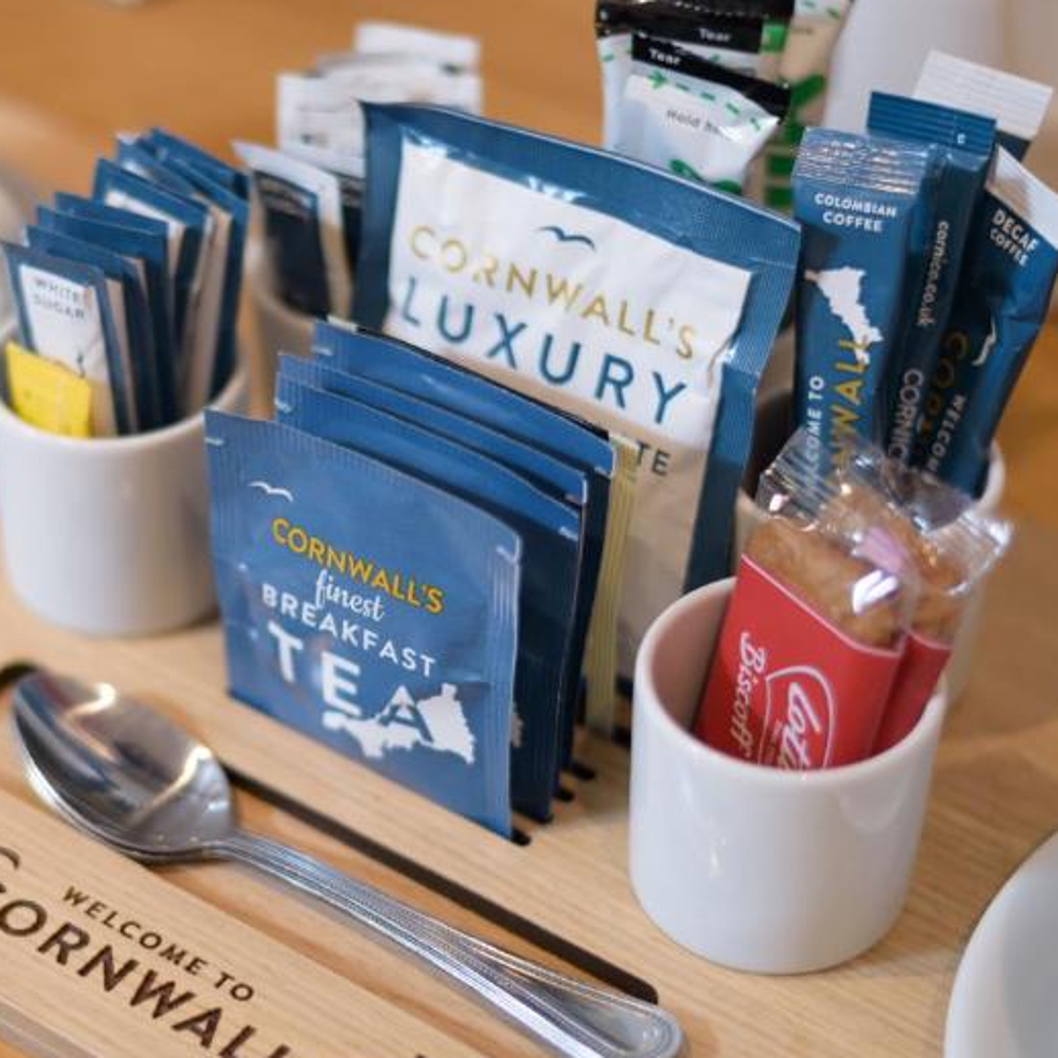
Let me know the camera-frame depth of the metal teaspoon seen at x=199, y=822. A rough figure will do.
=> It's about 584 mm away.
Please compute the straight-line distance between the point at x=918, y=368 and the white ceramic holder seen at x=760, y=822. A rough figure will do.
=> roughly 85 mm
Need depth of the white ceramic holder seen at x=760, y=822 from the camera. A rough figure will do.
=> 531 mm, roughly.
